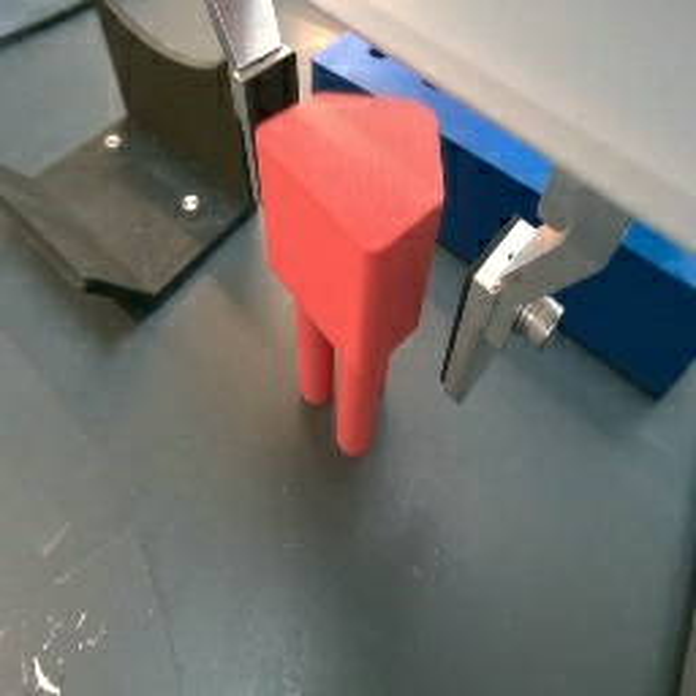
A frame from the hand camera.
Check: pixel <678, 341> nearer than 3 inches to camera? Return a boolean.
false
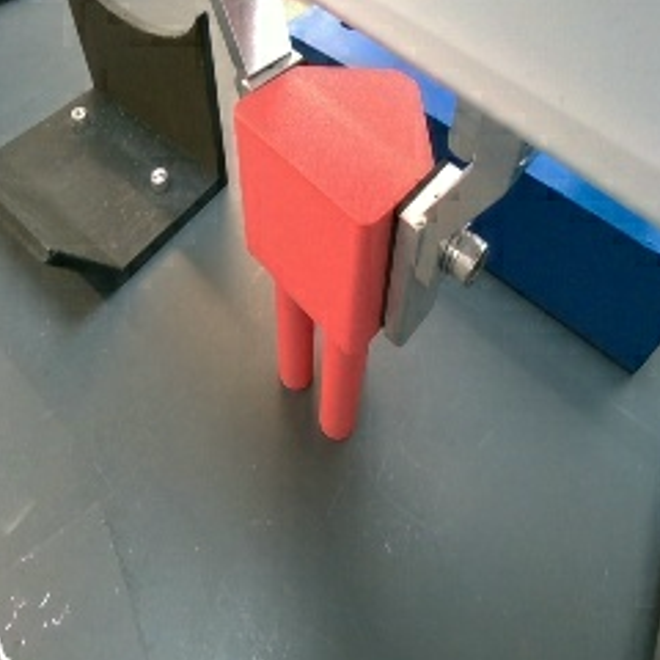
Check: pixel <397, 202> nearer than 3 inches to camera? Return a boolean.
false
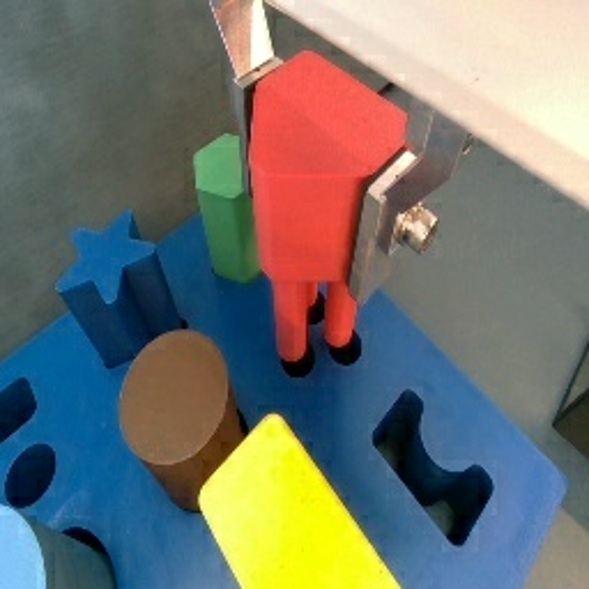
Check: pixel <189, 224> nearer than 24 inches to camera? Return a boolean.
true
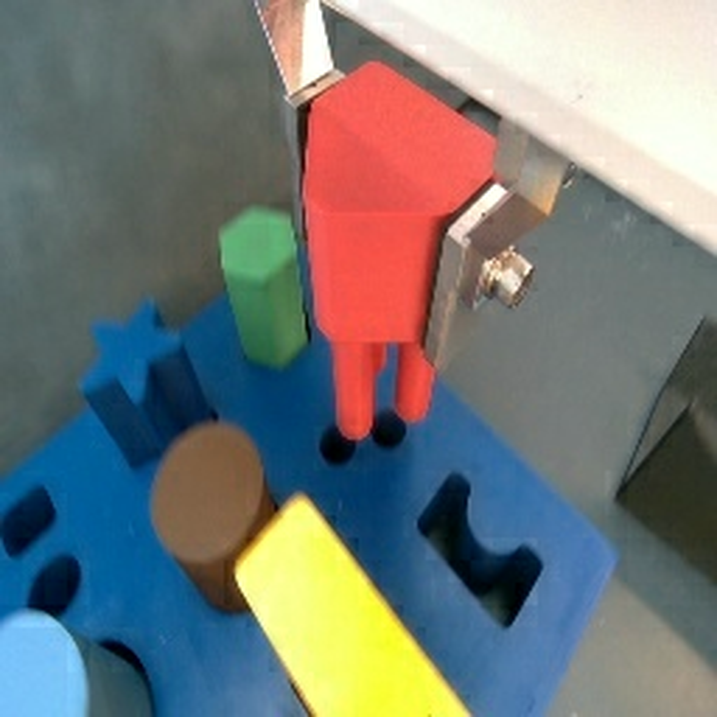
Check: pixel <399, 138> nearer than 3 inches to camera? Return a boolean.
false
